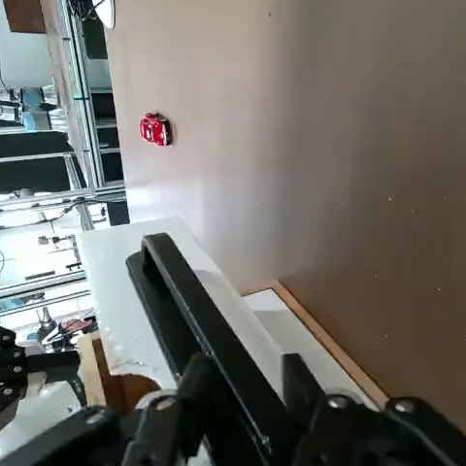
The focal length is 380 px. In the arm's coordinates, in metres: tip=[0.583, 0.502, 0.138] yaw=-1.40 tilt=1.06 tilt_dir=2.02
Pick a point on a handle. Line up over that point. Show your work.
Handle: at (208, 340)
Going straight down, the gripper lands at: (463, 283)
Offset right in the image ≈ -0.010 m
Offset up in the image ≈ 0.012 m, after correcting for the viewing angle (in raw pixels, the point is below the landing spot)
Image right, in the arm's axes = (cos(yaw), sin(yaw)) = (cos(-1.40), sin(-1.40)) = (0.170, -0.985)
Image up, in the arm's axes = (-sin(yaw), cos(yaw)) = (0.985, 0.170)
Move = offset right × image right + offset up × image up = -0.010 × (0.170, -0.985) + 0.012 × (0.985, 0.170) = (0.010, 0.012) m
New position = tip + move = (0.583, 0.502) + (0.010, 0.012) = (0.593, 0.514) m
Length of the move = √(0.010² + 0.012²) = 0.016 m
Lined up before the move (within 0.02 m)? 0.016 < 0.02, so yes
